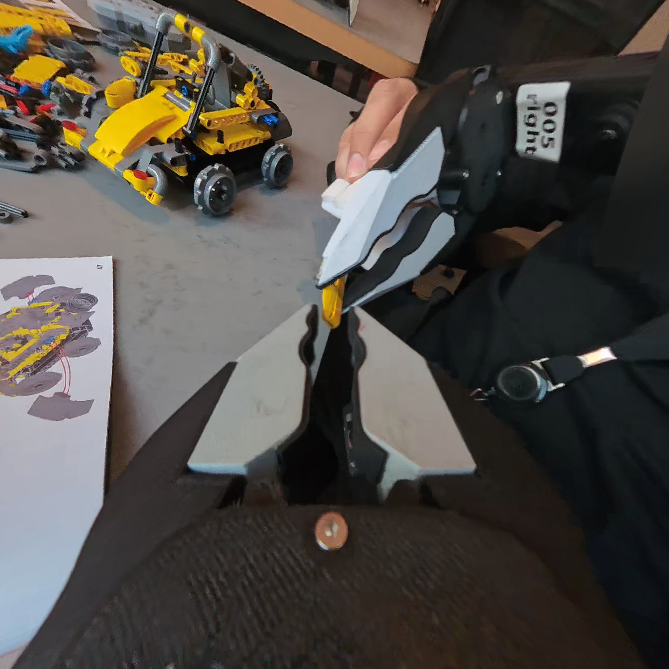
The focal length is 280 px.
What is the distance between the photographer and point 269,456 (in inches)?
2.61

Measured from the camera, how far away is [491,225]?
0.337m

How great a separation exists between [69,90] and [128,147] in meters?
0.138

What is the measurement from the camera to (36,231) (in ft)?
0.590

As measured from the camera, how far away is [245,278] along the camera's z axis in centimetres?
21.1

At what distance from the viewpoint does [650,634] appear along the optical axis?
0.139 meters

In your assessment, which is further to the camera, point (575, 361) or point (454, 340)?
point (454, 340)

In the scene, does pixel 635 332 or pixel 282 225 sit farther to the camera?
pixel 282 225

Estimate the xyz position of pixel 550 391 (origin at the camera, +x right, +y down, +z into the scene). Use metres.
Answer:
(0.135, 0.035, 0.175)

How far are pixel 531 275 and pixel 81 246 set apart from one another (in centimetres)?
31.6

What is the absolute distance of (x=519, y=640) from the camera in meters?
0.039

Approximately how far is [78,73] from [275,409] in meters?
0.423

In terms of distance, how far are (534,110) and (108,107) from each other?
28.5cm

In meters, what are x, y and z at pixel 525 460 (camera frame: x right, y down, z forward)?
(0.045, 0.029, 0.065)

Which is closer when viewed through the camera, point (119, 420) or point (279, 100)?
point (119, 420)

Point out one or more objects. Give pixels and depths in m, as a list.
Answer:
- open instruction booklet (54, 380): 0.134 m
- grey table (202, 260): 0.208 m

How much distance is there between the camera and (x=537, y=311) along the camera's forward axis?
0.653 ft

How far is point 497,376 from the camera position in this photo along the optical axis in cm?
20.4
